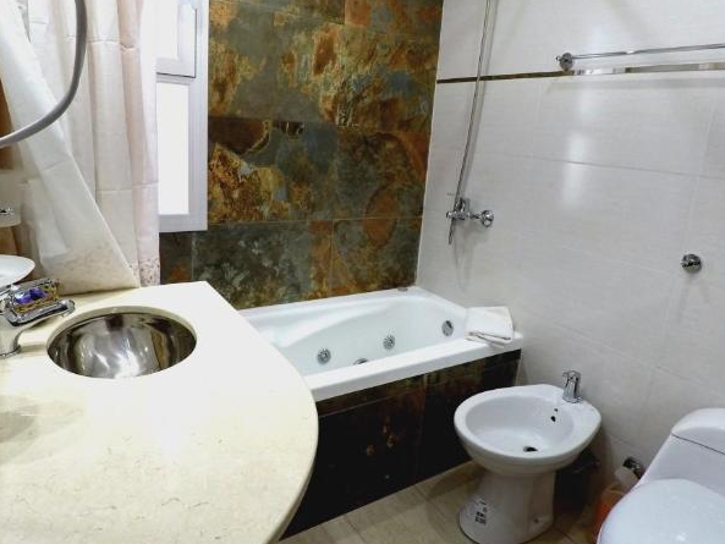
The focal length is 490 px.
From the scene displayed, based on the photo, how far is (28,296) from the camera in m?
1.10

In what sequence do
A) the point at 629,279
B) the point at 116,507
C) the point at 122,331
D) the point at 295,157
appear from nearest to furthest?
1. the point at 116,507
2. the point at 122,331
3. the point at 629,279
4. the point at 295,157

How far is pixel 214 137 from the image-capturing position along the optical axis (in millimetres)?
2003

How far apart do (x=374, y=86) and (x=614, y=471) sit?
189cm

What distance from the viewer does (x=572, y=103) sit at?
1.83m

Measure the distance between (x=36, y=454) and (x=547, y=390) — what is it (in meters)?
1.68

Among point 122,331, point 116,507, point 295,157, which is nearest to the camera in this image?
point 116,507

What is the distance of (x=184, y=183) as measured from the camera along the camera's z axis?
2006 mm

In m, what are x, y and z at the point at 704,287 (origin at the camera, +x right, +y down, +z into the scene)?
(1.06, 0.05, 1.52)

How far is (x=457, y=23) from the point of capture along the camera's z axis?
2295mm

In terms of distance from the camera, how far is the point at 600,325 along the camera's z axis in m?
1.81

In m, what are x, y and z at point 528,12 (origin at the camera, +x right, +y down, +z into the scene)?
(0.67, -1.05, 1.96)

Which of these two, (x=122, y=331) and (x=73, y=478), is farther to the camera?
(x=122, y=331)

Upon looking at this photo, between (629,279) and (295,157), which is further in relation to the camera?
(295,157)

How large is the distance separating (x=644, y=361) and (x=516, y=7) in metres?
1.47

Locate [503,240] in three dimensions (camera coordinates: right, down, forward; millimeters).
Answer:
(623, -145, 2168)

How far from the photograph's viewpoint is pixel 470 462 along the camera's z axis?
6.97ft

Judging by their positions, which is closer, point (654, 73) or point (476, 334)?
point (654, 73)

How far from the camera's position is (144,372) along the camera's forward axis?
129 cm

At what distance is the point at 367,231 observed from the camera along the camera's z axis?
8.16ft

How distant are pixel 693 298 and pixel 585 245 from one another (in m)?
0.40

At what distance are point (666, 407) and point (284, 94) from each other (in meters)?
1.87

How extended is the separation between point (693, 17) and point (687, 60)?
0.13m
